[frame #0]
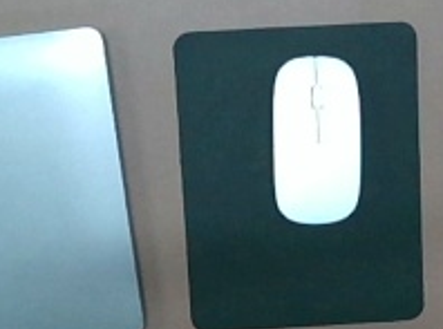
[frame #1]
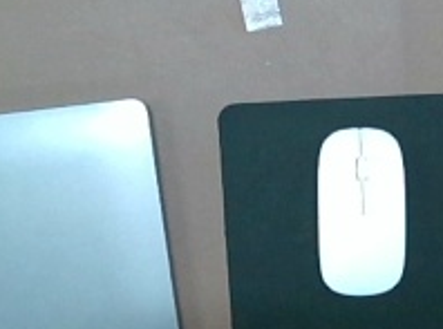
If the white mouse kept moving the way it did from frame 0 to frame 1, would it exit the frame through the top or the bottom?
The bottom
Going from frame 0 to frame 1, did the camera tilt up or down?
Up
